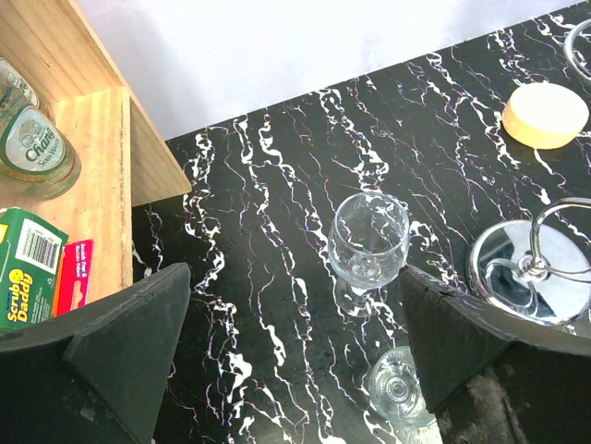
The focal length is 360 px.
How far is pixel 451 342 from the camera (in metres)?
0.10

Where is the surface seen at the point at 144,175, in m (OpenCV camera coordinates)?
(-0.223, -0.073, 0.526)

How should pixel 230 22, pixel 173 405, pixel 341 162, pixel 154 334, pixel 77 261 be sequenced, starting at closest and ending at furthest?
pixel 154 334, pixel 77 261, pixel 173 405, pixel 230 22, pixel 341 162

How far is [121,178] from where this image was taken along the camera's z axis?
33.4cm

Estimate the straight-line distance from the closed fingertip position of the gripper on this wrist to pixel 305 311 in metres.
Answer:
0.34

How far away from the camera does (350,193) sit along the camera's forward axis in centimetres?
55.2

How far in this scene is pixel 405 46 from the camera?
648mm

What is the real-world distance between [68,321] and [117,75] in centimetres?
38.4

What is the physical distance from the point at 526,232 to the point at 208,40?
20.20 inches

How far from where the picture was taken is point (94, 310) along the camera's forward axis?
0.302ft

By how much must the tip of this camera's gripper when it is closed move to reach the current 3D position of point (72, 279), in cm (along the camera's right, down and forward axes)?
(-17.9, 2.4, 13.8)

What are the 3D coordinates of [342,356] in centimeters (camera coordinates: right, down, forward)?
(5.6, 16.2, 44.4)

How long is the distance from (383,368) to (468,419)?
0.852 ft

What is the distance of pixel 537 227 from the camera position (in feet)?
1.34

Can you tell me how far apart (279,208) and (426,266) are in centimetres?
22.7

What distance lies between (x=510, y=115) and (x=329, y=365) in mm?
464

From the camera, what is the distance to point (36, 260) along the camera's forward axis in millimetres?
221

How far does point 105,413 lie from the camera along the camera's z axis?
85 millimetres

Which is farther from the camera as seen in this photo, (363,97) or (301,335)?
(363,97)

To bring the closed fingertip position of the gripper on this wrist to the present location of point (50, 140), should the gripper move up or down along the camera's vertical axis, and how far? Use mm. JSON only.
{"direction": "up", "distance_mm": 91}

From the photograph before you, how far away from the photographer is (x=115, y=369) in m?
0.09

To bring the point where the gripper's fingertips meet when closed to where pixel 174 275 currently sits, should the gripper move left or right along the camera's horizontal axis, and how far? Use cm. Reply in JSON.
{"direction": "left", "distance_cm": 4.2}

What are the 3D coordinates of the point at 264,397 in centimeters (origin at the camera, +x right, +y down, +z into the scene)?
(-3.9, 20.7, 43.2)

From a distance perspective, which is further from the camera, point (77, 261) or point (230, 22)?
point (230, 22)

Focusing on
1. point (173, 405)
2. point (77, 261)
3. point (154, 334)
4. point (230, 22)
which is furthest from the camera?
point (230, 22)

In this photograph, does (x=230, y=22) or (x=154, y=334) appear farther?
(x=230, y=22)

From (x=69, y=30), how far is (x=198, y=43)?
20.6cm
